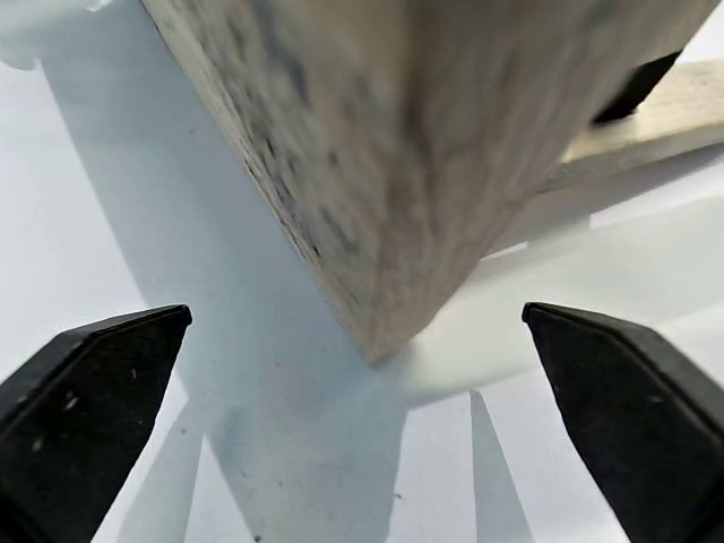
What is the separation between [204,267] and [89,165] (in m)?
0.08

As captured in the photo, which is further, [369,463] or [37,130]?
[37,130]

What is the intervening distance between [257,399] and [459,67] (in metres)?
0.11

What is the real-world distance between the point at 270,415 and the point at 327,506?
0.106 ft

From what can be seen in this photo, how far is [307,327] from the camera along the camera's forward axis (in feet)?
0.42

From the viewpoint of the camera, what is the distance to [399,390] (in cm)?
11.9

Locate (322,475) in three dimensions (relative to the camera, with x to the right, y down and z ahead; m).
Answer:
(-0.011, 0.057, 0.108)

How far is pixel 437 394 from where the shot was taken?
0.12 m

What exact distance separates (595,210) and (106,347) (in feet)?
0.61

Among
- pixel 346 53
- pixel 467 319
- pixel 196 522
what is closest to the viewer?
pixel 346 53

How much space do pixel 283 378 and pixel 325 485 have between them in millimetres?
36

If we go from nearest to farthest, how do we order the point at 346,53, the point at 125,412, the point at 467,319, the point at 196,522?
1. the point at 346,53
2. the point at 125,412
3. the point at 196,522
4. the point at 467,319

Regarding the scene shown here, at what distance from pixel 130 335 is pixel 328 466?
7.0 cm

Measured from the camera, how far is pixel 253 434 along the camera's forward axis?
0.365ft

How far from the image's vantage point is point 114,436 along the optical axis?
7.0cm

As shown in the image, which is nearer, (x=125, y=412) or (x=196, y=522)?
(x=125, y=412)

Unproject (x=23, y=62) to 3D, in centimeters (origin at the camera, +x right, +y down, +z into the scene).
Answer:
(-17.4, -11.9, 17.2)

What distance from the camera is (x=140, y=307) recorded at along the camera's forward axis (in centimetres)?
12.8

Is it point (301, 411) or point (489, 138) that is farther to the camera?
point (301, 411)

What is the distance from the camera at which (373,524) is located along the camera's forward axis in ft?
0.34

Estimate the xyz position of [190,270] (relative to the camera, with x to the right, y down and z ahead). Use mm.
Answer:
(-66, -9, 134)

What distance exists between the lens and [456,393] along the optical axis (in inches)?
4.71

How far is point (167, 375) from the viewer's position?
88 millimetres
